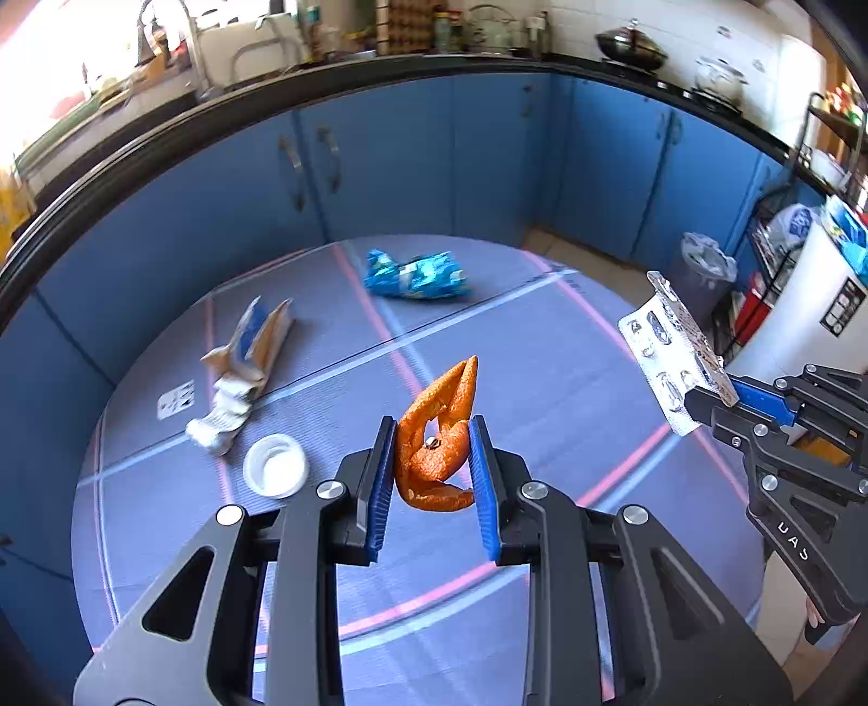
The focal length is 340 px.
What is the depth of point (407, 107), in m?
0.47
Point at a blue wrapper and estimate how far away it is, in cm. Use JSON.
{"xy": [435, 275], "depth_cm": 26.2}
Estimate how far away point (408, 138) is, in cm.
51.8
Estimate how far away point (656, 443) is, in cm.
18.7
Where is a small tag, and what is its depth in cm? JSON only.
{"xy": [176, 401], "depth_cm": 22.1}
